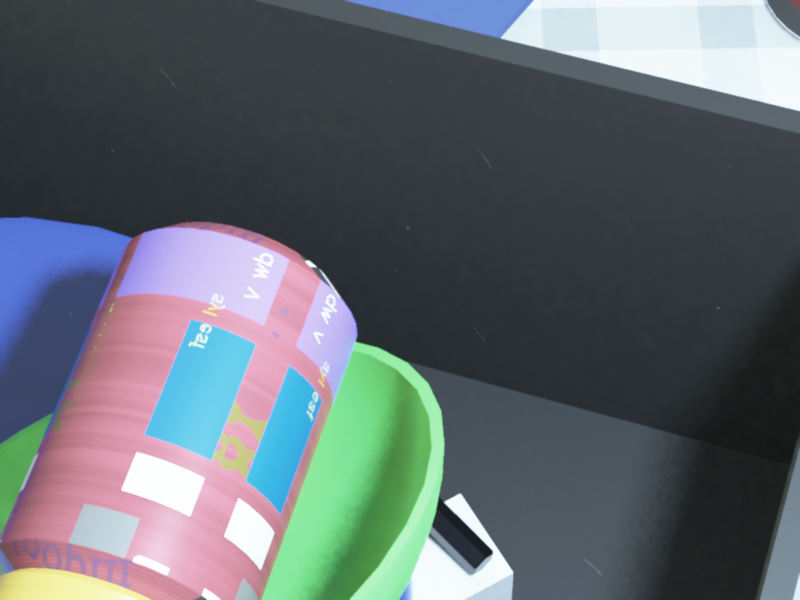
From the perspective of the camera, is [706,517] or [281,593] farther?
[706,517]

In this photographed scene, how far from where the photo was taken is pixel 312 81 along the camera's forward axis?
2.059ft

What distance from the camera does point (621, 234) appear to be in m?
0.642

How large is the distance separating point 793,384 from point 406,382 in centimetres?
16.1

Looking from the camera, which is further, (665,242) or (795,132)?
(665,242)

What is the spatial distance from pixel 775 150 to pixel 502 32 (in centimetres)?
23.9

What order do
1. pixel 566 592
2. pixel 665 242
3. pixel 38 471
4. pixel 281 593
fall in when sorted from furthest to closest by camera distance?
pixel 566 592 → pixel 665 242 → pixel 281 593 → pixel 38 471

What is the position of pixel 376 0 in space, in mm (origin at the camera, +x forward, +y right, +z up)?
(818, -8, 107)

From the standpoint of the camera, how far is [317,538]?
0.587m

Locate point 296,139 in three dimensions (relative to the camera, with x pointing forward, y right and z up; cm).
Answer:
(65.4, -3.0, 4.6)

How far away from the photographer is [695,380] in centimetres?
69.3

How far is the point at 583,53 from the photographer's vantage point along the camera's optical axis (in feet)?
2.657

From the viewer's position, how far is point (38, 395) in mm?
631

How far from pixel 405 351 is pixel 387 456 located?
0.160m

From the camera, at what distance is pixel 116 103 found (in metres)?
0.668

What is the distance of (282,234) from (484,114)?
106 millimetres

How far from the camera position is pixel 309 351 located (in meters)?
0.547

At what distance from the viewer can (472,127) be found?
2.040ft

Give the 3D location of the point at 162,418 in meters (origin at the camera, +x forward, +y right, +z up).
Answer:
(0.524, -0.055, -0.027)

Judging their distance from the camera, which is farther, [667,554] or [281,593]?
[667,554]

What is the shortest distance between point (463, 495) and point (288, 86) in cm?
15.3

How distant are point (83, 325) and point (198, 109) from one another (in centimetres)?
7.4

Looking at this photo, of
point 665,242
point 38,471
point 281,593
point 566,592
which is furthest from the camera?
point 566,592
